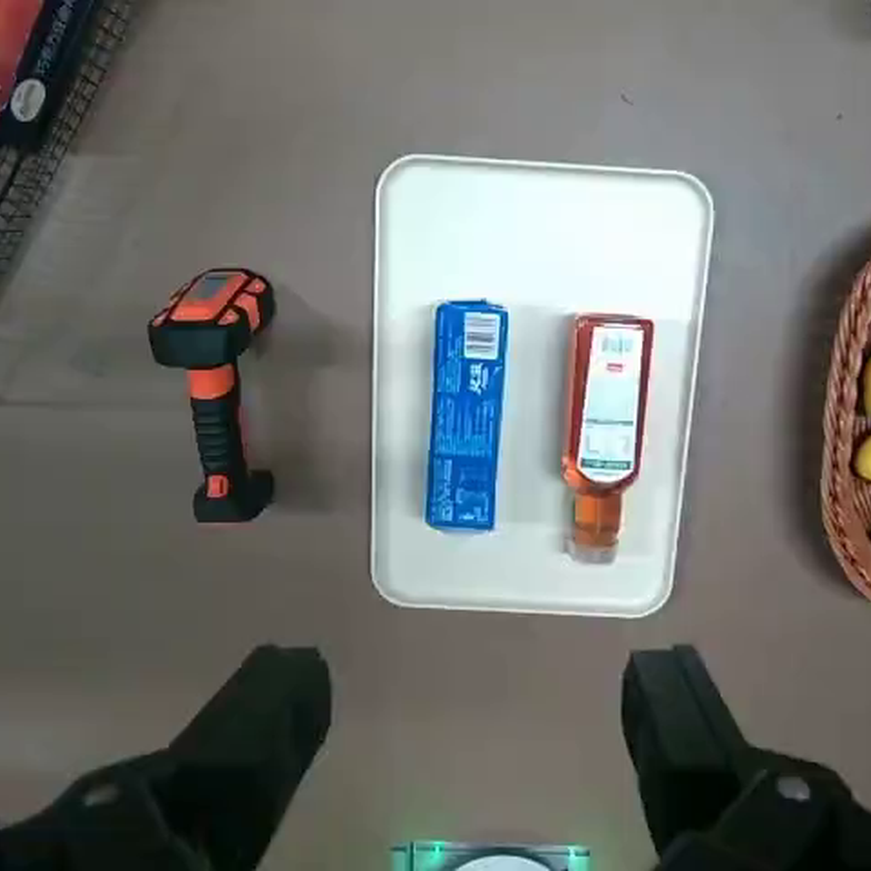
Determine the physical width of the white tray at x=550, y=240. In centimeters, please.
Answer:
Roughly 26.5 cm.
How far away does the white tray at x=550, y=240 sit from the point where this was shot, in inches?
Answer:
It's about 22.0 in away.
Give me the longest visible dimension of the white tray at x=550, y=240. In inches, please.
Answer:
About 14.9 in.
